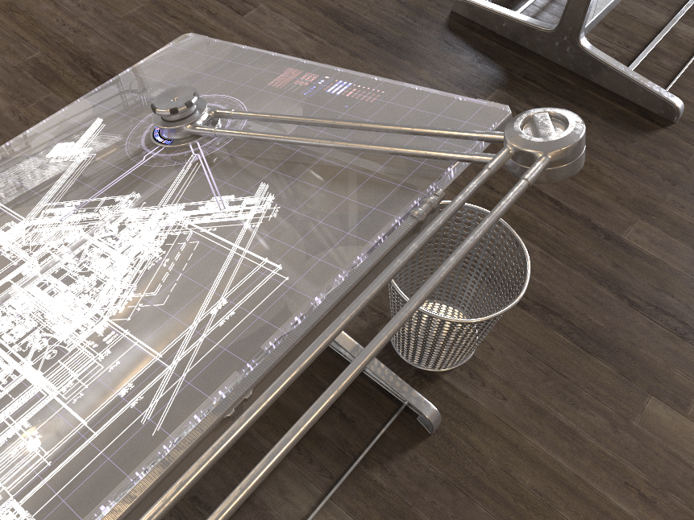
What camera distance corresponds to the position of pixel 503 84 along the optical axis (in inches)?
103

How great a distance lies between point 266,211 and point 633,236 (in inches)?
59.3

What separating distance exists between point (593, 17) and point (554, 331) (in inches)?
52.8

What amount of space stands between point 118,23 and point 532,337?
6.35ft

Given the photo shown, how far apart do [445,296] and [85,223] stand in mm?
1138

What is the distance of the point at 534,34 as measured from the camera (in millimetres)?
2695

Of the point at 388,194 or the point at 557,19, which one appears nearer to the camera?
the point at 388,194

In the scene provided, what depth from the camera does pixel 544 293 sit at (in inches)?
82.6

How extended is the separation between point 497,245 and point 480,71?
0.82 meters

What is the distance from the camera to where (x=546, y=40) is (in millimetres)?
2681

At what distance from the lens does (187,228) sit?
1153 mm

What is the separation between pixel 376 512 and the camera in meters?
1.71

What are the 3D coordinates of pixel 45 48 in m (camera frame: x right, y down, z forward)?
(-1.11, -0.78, 2.62)

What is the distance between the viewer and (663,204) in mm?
2324

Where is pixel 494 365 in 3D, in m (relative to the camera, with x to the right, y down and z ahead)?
(0.40, 0.29, 1.95)

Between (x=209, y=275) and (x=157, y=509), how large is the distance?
0.40 meters

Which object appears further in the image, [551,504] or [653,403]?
[653,403]

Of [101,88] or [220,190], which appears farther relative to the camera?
[101,88]

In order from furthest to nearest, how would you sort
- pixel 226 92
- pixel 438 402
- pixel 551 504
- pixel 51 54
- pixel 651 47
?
pixel 651 47
pixel 51 54
pixel 438 402
pixel 551 504
pixel 226 92

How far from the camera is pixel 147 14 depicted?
276 centimetres

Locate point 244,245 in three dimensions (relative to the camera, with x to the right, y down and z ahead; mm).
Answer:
(-156, -22, 1092)

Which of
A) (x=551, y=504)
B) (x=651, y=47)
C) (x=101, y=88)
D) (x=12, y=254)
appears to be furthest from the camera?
(x=651, y=47)

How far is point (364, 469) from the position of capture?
1770mm
